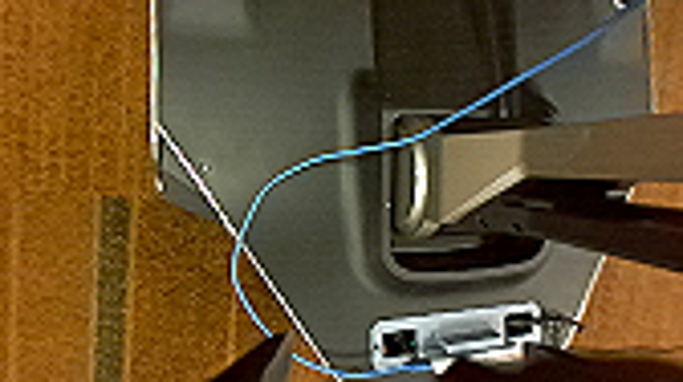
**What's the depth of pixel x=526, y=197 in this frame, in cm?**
27.6 centimeters.

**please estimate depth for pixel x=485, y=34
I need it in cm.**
47.9 centimeters.

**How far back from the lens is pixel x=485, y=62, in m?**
0.475 meters.

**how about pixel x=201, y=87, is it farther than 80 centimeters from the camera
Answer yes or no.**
No.

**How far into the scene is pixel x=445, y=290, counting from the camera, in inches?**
17.0 inches.

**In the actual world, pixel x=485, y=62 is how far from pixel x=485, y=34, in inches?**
1.5 inches.

